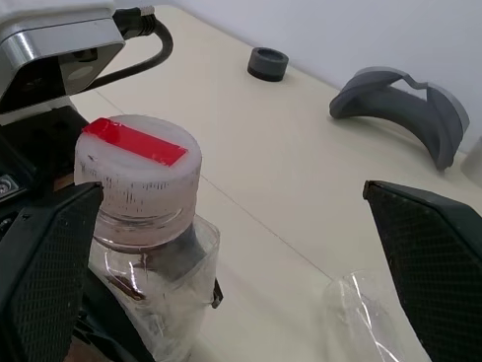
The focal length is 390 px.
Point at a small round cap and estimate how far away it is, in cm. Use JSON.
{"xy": [269, 63], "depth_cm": 64.5}
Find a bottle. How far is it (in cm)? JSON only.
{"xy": [153, 251], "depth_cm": 12.5}
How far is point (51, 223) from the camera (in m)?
0.072
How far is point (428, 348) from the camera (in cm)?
7.5
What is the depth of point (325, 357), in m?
0.269
